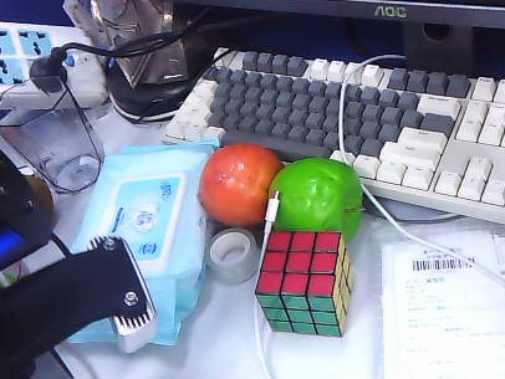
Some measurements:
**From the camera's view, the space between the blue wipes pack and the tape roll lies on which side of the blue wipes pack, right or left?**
right

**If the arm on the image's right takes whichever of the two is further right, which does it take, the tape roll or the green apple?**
the green apple

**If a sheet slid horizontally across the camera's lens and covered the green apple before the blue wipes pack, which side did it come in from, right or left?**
right

